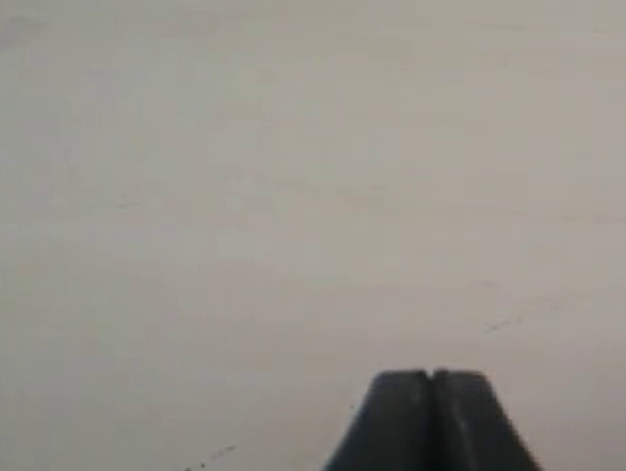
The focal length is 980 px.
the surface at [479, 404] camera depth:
0.106 m
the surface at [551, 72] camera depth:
0.519 m
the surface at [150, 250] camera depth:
0.424 m
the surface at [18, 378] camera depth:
0.372 m
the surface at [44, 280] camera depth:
0.414 m
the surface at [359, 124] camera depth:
0.490 m
